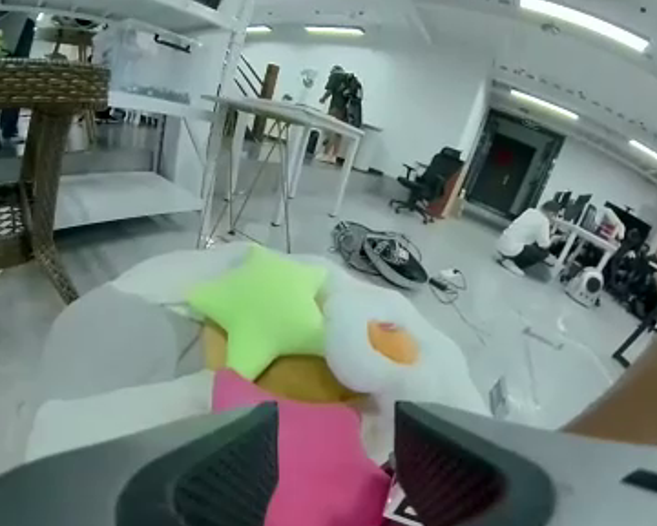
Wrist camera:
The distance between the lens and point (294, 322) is 54.6 centimeters.
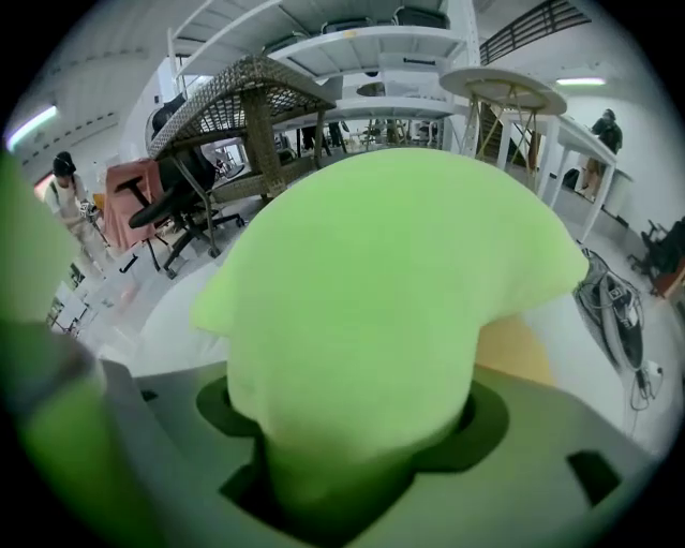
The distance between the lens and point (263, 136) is 35.4 centimeters.
